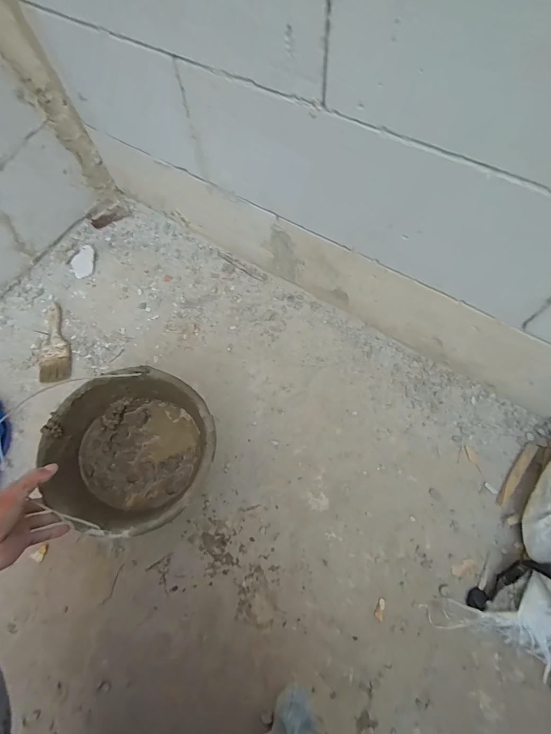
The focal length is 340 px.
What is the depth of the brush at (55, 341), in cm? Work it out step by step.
Edges: (55, 301), (55, 382)
Physical span across the line of sight ≈ 18.0 cm
Apparent span = 382 − 301 = 81 px
Depth = focal length × physical span / apparent span = 340 × 18.0 / 81 = 75.6 cm
